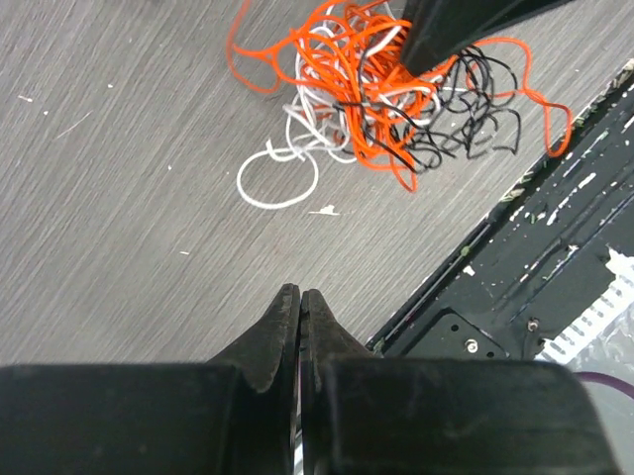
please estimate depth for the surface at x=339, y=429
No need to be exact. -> 33 mm
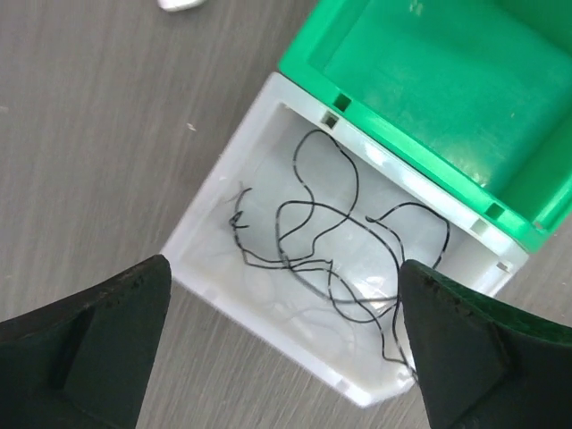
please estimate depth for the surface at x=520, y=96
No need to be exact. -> 240 mm
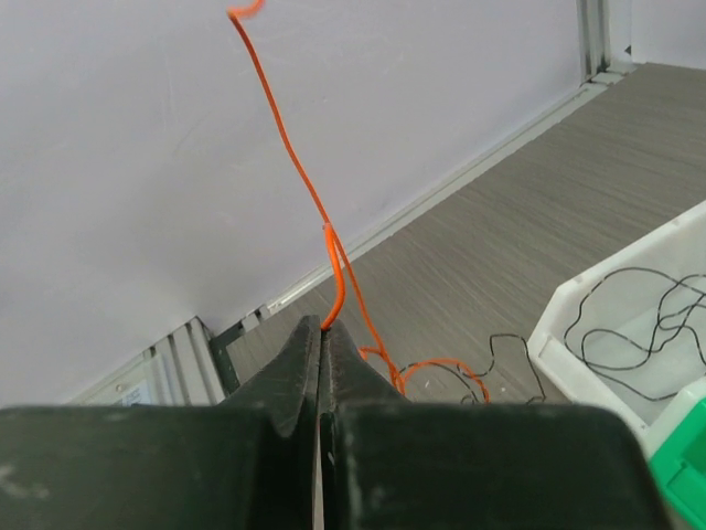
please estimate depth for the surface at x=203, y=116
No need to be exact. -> 553 mm
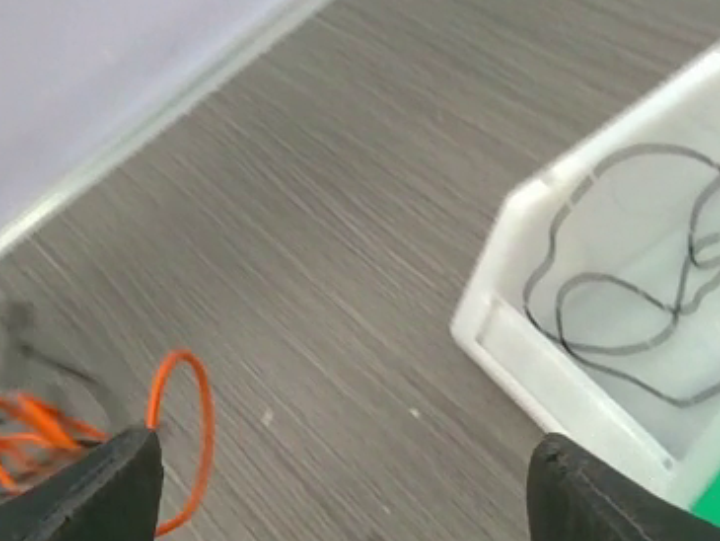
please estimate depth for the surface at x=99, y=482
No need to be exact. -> 114 mm
